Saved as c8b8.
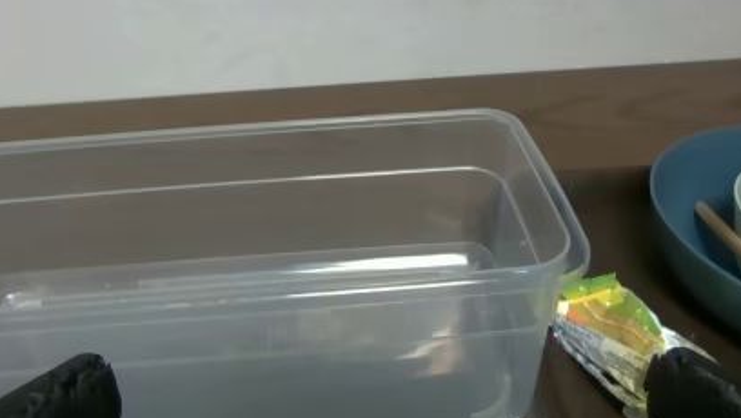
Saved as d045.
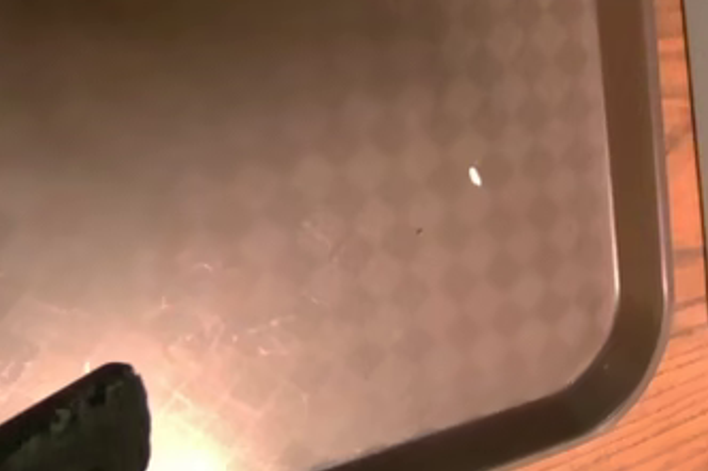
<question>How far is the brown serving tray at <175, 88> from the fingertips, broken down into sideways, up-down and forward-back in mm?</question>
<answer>73 millimetres left / 2 millimetres up / 113 millimetres forward.</answer>
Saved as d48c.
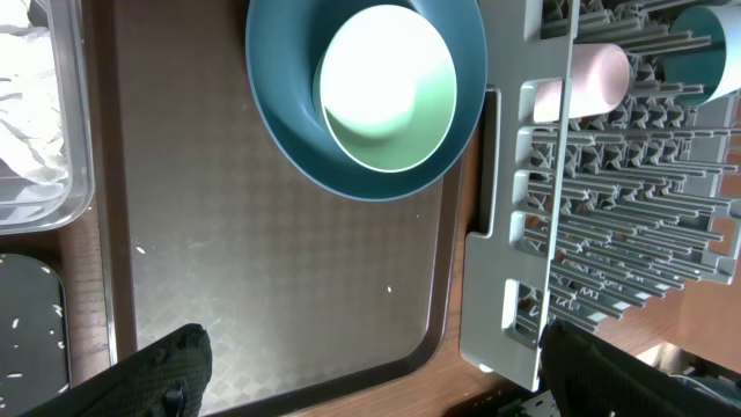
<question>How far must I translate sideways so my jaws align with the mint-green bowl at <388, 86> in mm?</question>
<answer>13 millimetres right.</answer>
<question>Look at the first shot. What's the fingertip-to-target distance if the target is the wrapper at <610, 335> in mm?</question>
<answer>245 millimetres.</answer>
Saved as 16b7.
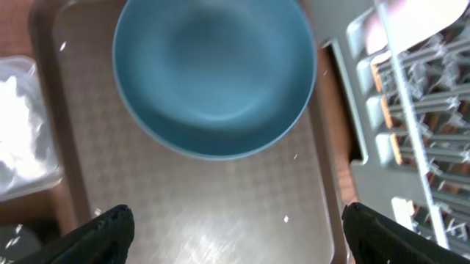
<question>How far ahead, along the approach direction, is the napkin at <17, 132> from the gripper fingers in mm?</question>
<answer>132 millimetres.</answer>
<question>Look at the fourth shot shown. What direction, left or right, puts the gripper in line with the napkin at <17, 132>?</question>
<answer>Left.</answer>
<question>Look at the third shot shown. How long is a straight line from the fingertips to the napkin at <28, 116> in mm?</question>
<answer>223 millimetres.</answer>
